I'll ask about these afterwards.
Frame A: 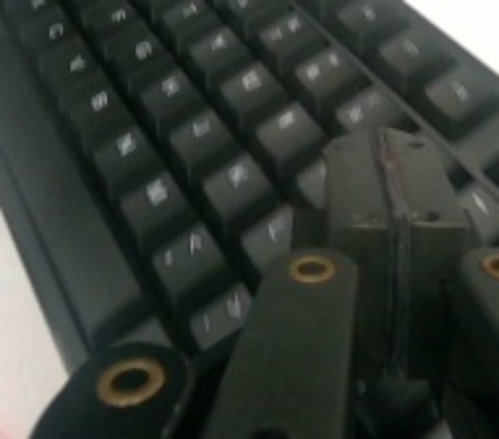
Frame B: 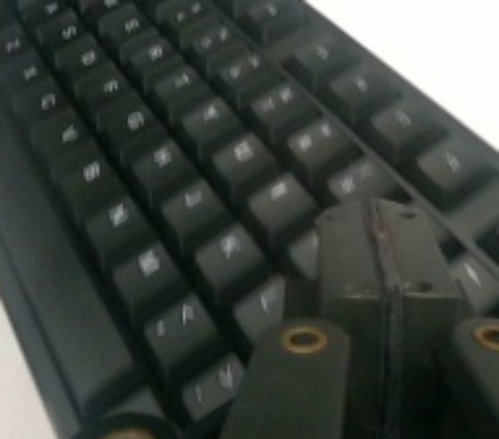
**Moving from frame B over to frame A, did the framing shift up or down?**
down

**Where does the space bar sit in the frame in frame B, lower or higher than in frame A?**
lower

